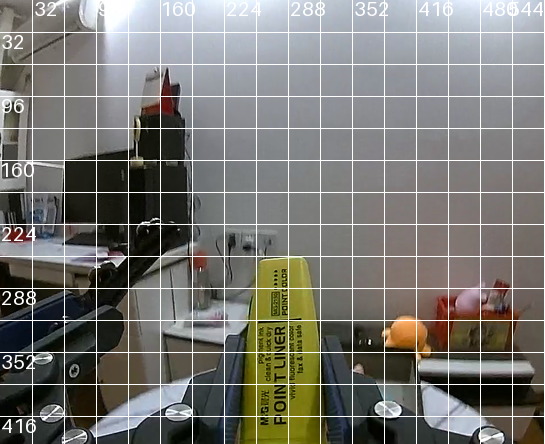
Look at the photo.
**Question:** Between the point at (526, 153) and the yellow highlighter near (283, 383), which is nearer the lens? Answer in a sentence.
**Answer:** Of the point at (526, 153) and the yellow highlighter near (283, 383), the one nearer the lens is the yellow highlighter near (283, 383).

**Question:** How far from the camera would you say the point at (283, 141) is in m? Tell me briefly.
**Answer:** The camera depth at the point at (283, 141) is 1.48 metres.

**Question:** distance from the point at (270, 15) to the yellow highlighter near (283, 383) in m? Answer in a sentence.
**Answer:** Taking depth into account, the point at (270, 15) and the yellow highlighter near (283, 383) are 1.69 metres apart.

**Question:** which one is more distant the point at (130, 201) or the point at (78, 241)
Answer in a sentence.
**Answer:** Between the point at (130, 201) and the point at (78, 241), the object deeper in the scene is the point at (78, 241).

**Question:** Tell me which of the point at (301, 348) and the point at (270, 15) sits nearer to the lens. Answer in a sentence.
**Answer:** Between the point at (301, 348) and the point at (270, 15), the one more in the foreground is the point at (301, 348).

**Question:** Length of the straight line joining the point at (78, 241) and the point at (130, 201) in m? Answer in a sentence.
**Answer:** The distance of the point at (78, 241) from the point at (130, 201) is about 0.55 metres.

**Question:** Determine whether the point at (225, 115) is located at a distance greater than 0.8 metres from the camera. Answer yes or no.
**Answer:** Yes

